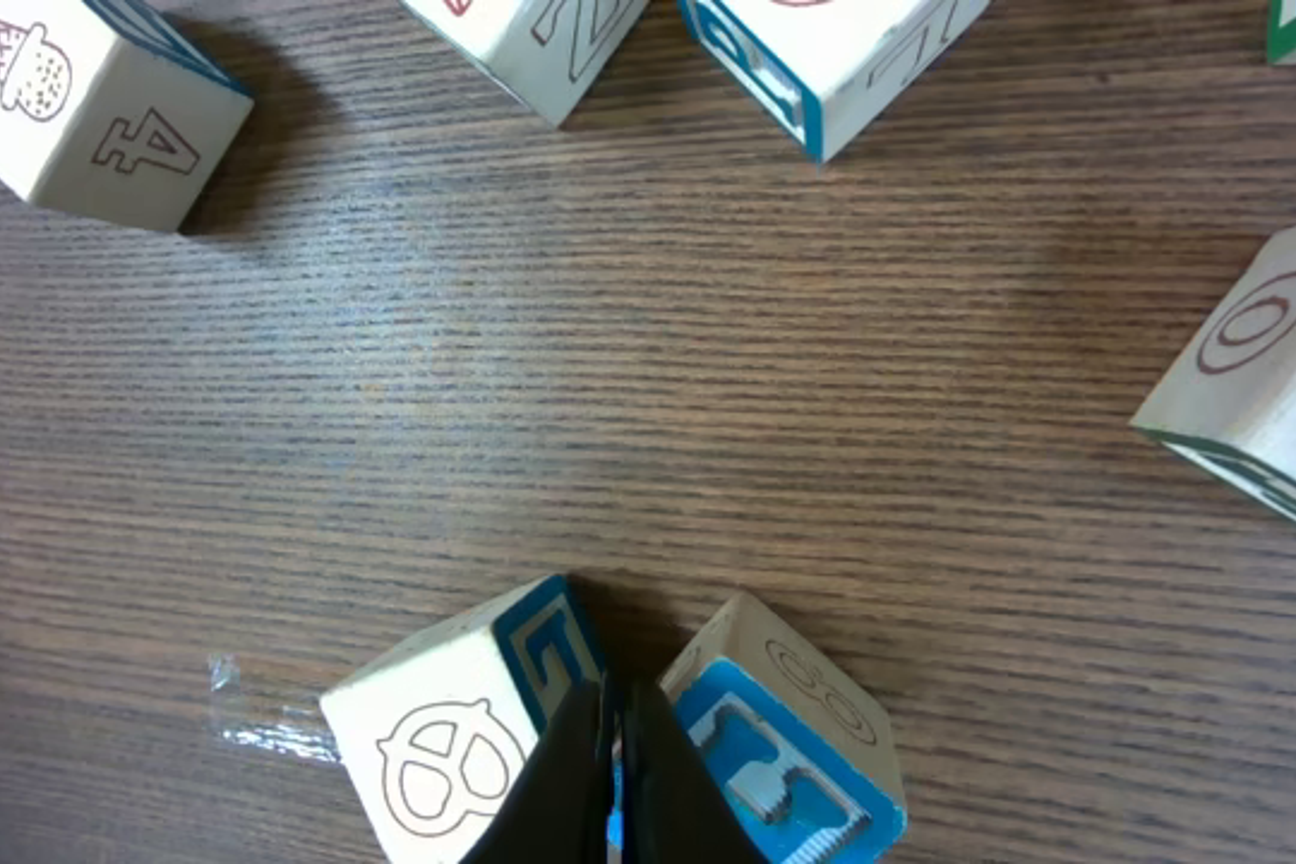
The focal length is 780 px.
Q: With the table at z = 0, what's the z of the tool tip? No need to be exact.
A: about 3 centimeters
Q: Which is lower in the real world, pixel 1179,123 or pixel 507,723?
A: pixel 1179,123
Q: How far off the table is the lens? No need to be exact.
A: about 12 centimeters
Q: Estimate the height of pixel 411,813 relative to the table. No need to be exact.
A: about 3 centimeters
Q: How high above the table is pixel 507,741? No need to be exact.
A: about 3 centimeters
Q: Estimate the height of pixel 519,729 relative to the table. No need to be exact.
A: about 3 centimeters
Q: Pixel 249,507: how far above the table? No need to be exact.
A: about 0 centimeters
